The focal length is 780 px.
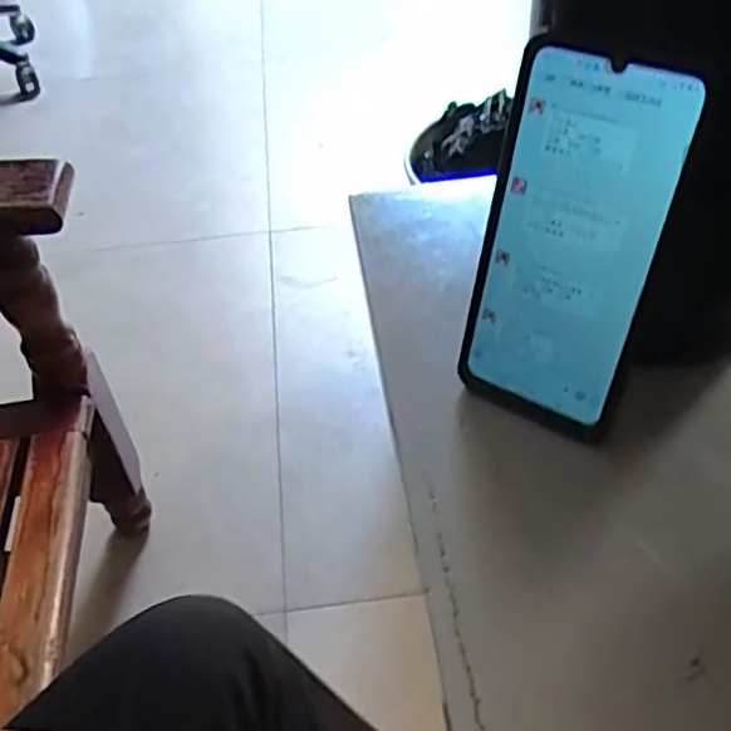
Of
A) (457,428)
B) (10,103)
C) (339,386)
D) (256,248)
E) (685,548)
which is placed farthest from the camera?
(10,103)

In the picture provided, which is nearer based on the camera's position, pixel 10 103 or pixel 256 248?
pixel 256 248

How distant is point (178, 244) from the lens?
1467 millimetres

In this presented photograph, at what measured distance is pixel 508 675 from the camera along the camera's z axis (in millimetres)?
295

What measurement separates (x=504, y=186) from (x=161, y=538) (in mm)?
812

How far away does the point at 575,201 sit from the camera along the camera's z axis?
32.7cm

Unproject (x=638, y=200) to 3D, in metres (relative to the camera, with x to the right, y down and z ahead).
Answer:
(0.109, -0.066, 0.311)

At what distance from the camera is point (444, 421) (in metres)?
0.388

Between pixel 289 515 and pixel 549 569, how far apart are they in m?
0.773

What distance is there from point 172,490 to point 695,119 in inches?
35.67

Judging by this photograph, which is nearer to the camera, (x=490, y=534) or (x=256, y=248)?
(x=490, y=534)

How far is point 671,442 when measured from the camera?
14.55 inches

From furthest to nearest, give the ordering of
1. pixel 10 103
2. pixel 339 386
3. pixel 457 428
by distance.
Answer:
pixel 10 103, pixel 339 386, pixel 457 428

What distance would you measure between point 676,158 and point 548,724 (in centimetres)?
21.6

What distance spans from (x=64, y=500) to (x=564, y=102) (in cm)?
55.9

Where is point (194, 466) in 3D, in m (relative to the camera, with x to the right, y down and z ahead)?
(-0.239, 0.141, 1.086)

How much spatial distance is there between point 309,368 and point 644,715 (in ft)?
3.320

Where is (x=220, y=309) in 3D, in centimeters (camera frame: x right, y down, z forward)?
(-25.5, -9.8, 136.9)

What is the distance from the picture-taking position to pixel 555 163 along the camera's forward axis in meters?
0.326

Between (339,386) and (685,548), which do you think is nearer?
(685,548)

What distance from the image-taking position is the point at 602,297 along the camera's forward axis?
0.338 metres

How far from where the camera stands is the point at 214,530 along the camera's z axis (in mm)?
1004

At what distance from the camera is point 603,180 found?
0.316 meters
